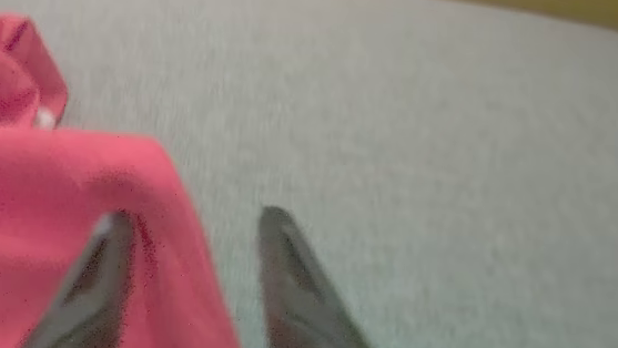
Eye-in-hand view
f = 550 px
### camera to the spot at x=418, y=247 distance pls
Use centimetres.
~18.7 centimetres

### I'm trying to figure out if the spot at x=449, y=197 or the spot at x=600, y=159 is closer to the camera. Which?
the spot at x=449, y=197

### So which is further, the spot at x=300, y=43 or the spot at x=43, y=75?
the spot at x=300, y=43

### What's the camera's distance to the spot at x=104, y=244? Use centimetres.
~9.5 centimetres

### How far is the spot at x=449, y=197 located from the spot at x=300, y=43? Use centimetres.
~10.5 centimetres

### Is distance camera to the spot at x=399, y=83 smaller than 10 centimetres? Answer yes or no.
no

